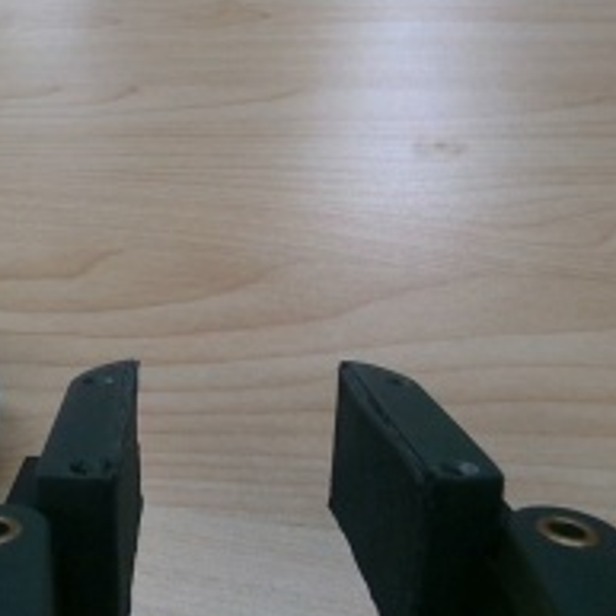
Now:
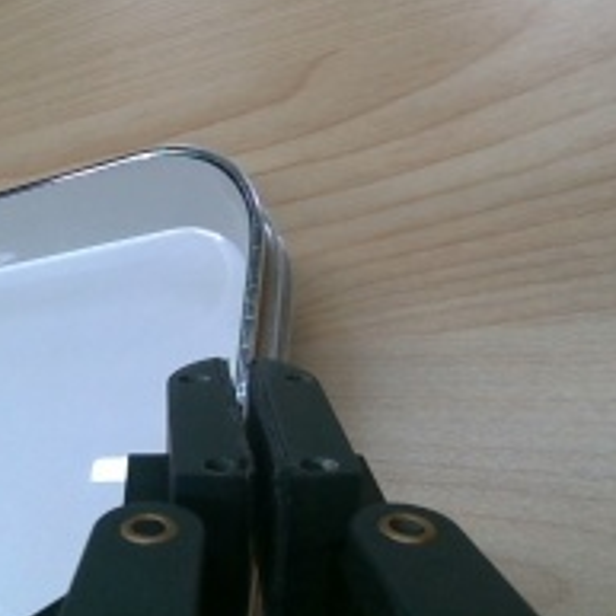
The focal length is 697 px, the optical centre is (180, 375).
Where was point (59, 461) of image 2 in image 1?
out of view
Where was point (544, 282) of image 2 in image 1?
[222, 480]
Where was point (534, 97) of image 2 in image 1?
[250, 334]
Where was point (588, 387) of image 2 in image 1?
[232, 572]
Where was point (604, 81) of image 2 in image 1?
[298, 337]
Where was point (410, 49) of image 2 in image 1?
[175, 269]
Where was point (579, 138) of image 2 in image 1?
[272, 375]
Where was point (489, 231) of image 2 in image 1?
[194, 430]
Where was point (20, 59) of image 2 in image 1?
out of view
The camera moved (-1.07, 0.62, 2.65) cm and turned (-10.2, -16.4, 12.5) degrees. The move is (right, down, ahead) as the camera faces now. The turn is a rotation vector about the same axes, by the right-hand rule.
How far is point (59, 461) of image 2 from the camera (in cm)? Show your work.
Same point in image 1: out of view, so can't triangulate
Depth ≈ 15.9 cm
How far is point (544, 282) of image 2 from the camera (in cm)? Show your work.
Same point in image 1: (222, 480)
Lens distortion: small
Corrected for the turn = (222, 480) rotated by (10.2, 16.4, -12.5) degrees = (439, 323)
Disparity in x = 439 − 544 = -105 px
Pixels from centre = 439 − 180 = 259 px
Depth = (focal length × move right − pixels from centre × move ahead) / disparity = (697 × (-1.07) − 259 × 2.65) / (-105) = (-745.79 − 686.35) / (-105) = -1432.14 / (-105) = 13.6 cm
